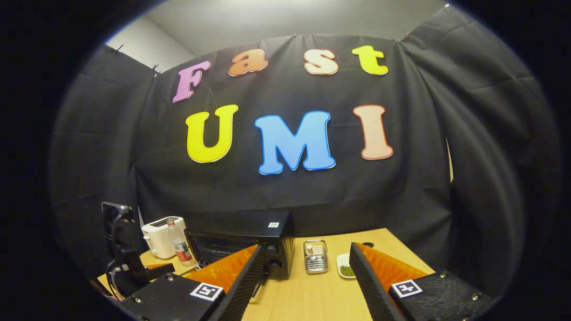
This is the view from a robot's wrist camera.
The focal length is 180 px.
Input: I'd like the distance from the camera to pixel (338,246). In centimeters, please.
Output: Pixel (338,246) sits about 57.1 cm away.
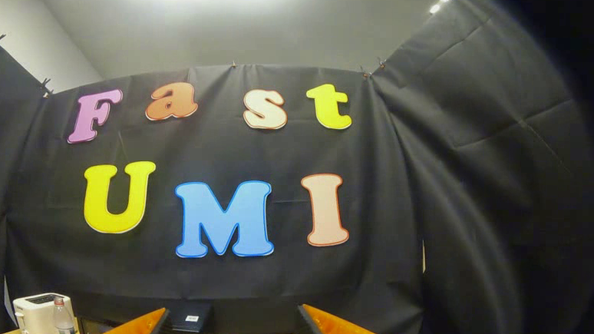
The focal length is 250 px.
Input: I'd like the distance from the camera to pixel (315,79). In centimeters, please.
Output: Pixel (315,79) sits about 121.6 cm away.
